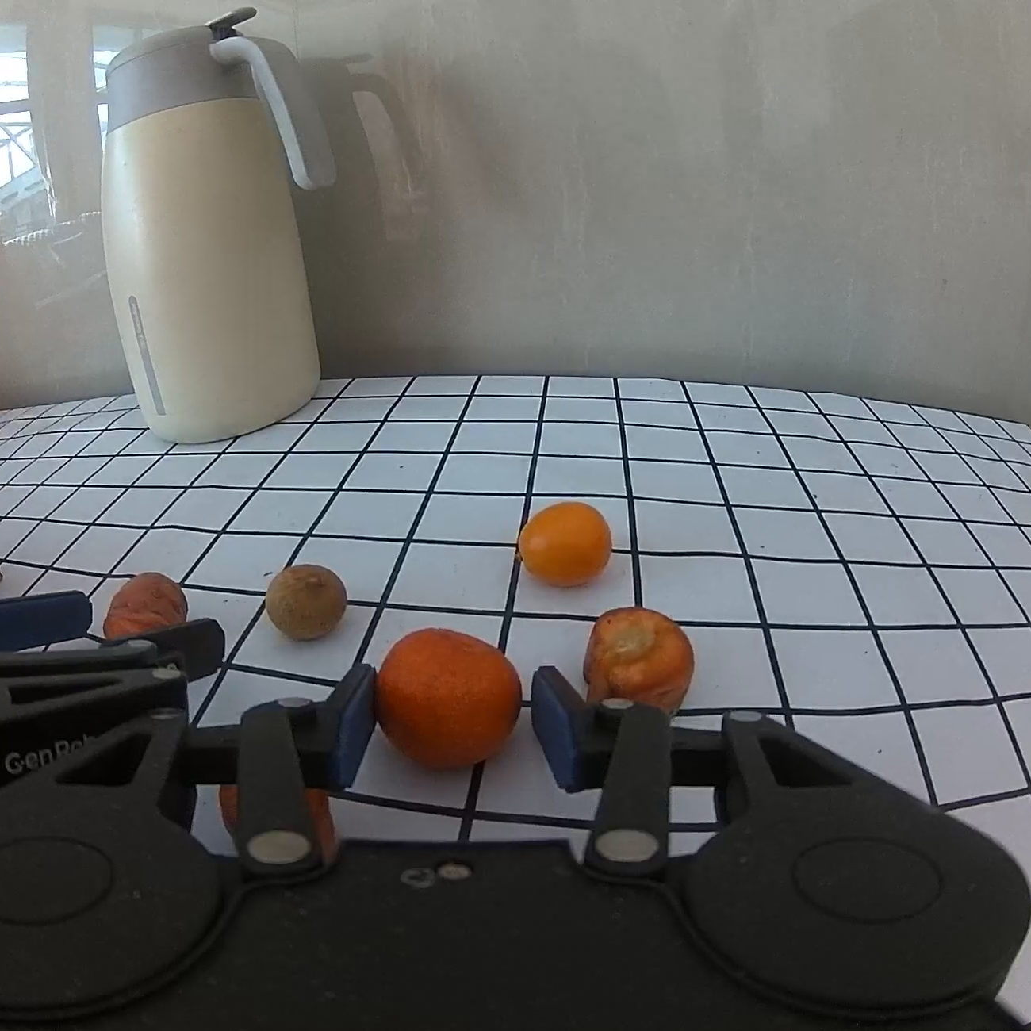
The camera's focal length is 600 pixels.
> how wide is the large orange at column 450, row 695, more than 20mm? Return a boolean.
true
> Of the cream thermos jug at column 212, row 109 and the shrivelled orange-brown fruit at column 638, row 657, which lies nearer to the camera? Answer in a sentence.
Of the cream thermos jug at column 212, row 109 and the shrivelled orange-brown fruit at column 638, row 657, nearest the camera position is the shrivelled orange-brown fruit.
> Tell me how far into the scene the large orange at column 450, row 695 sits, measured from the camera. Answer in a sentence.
The depth of the large orange at column 450, row 695 is 12.6cm.
